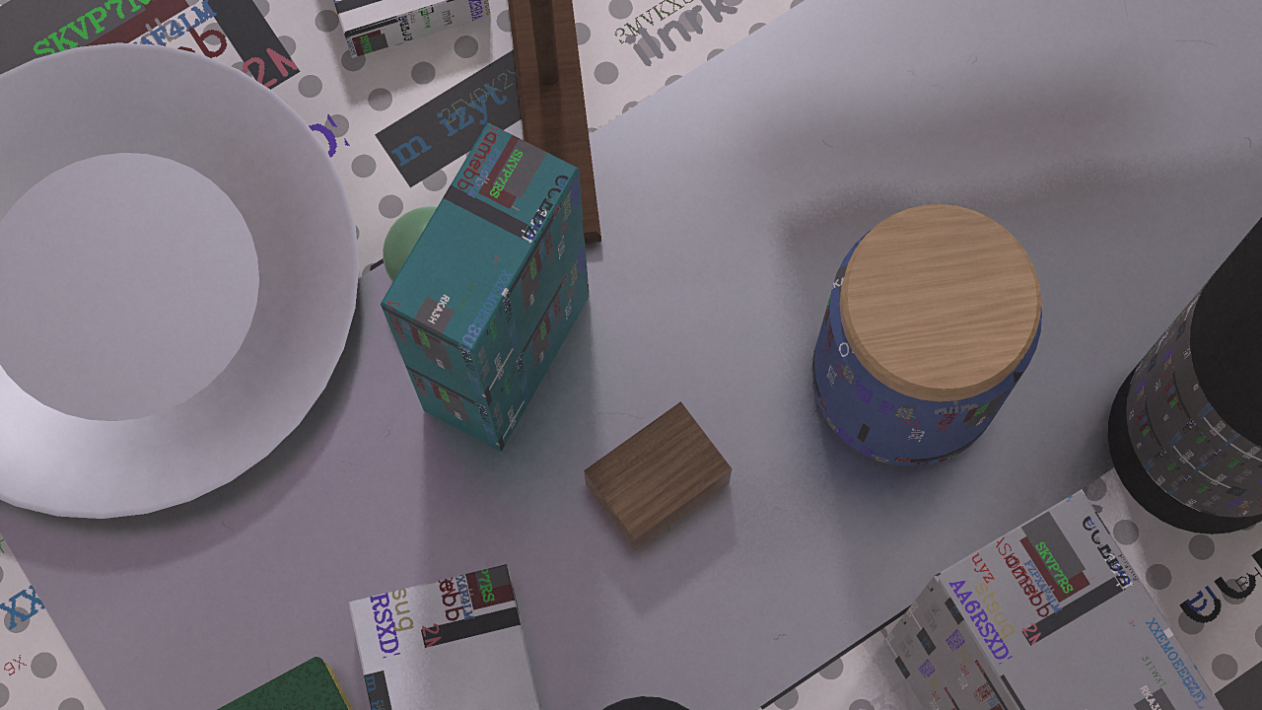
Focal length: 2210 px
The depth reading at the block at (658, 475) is 961mm.
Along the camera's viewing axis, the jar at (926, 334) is 878mm out.
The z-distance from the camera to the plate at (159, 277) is 1013mm.
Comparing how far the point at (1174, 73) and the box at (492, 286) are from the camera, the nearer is the box at (492, 286).
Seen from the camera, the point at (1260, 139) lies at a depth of 1031mm.
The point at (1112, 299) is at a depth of 1012mm.
